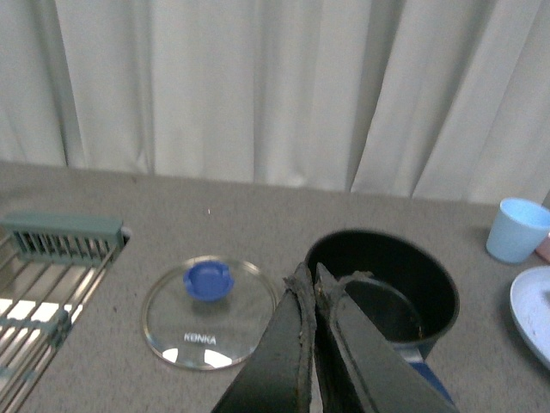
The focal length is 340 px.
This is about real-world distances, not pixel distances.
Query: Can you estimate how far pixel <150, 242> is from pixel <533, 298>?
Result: Roughly 56.9 centimeters.
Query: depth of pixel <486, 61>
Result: The depth is 53.0 centimeters.
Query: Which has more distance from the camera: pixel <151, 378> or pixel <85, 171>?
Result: That's pixel <85, 171>.
